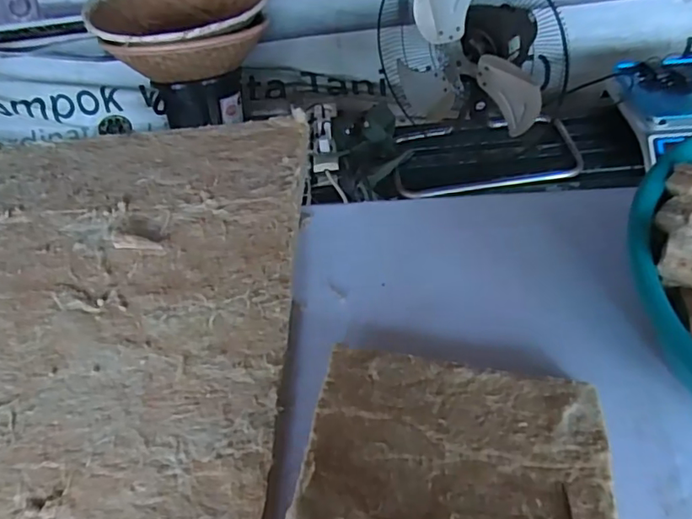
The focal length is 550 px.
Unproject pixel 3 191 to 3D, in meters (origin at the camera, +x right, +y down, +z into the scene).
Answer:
(-0.490, -0.097, 0.761)

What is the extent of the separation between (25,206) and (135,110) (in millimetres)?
969

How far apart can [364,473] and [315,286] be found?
0.754 ft

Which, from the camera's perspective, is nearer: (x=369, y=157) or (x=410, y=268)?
(x=410, y=268)

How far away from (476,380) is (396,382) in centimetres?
7.4

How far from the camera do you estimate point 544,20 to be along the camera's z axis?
1.379 meters

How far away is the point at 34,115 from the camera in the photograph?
5.514ft

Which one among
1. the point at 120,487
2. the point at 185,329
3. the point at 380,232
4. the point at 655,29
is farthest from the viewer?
the point at 655,29

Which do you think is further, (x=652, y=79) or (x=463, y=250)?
(x=652, y=79)

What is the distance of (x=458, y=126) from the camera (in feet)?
4.458

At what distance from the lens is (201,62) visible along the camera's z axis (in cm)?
121.4

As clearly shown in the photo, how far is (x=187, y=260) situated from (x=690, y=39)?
1.479m

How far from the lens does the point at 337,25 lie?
4.832ft

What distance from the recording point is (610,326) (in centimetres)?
56.3

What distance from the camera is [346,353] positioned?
1.769ft

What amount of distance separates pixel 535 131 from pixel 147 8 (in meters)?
1.030

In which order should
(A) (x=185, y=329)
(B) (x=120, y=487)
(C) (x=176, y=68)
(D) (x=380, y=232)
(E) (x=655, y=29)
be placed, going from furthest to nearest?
(E) (x=655, y=29) > (C) (x=176, y=68) > (D) (x=380, y=232) > (A) (x=185, y=329) > (B) (x=120, y=487)

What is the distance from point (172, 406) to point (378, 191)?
0.826 metres

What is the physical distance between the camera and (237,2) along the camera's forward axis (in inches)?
54.57

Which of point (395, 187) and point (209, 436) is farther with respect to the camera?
point (395, 187)

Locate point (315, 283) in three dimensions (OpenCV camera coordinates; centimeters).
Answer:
(-3.5, 2.7, 63.3)

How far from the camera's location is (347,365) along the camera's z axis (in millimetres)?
531

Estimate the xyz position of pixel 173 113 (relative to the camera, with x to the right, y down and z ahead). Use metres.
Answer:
(-0.438, -0.370, 1.358)
